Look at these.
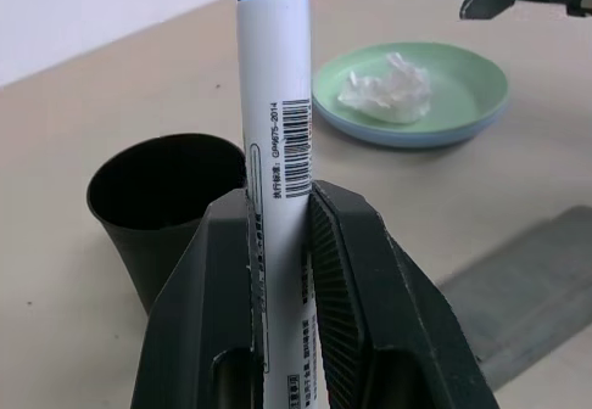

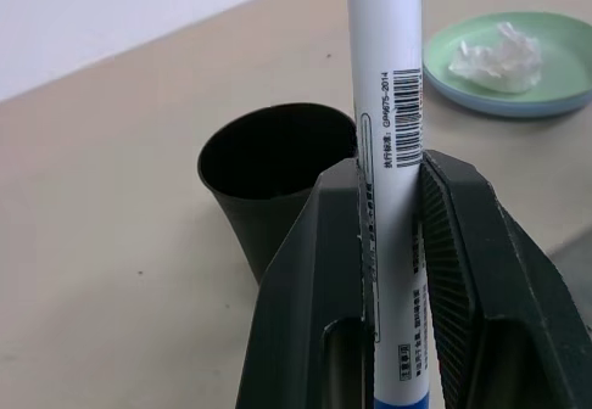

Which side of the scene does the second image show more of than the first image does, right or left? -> Left.
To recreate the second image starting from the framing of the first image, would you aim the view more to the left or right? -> Left.
